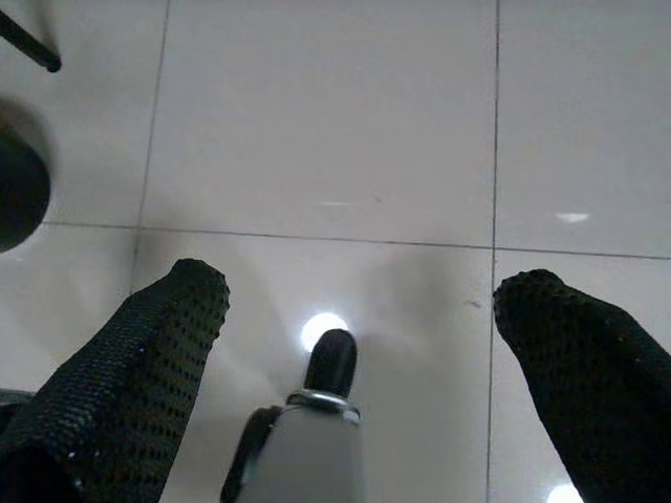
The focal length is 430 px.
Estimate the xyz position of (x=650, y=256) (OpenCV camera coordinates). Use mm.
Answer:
(450, 12, 589)

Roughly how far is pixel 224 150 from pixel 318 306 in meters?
0.289

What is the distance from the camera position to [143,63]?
2.311 ft

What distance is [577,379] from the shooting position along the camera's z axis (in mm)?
74

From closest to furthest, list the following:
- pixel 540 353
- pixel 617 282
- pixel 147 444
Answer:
pixel 147 444 → pixel 540 353 → pixel 617 282

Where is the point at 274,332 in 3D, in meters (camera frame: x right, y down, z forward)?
(-0.089, 0.127, 0.624)

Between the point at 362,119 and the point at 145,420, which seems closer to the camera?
the point at 145,420

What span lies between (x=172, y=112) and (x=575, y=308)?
2.371 feet

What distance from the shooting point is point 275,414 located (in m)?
0.298

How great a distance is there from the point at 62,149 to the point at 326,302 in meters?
0.513

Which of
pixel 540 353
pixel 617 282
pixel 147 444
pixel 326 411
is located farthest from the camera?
pixel 617 282

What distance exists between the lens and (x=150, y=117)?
0.690 meters

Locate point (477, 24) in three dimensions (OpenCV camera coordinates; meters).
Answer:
(0.229, -0.355, 0.663)

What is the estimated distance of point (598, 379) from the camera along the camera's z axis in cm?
6.9

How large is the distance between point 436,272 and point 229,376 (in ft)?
1.122

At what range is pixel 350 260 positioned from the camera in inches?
24.78

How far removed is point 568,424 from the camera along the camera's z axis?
0.245 feet

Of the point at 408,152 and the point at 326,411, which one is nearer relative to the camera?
the point at 326,411

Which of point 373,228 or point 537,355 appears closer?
point 537,355

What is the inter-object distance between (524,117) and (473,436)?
18.69 inches

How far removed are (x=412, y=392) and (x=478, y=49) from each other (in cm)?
53.6

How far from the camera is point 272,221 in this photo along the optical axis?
0.646 metres

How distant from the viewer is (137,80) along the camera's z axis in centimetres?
70.1
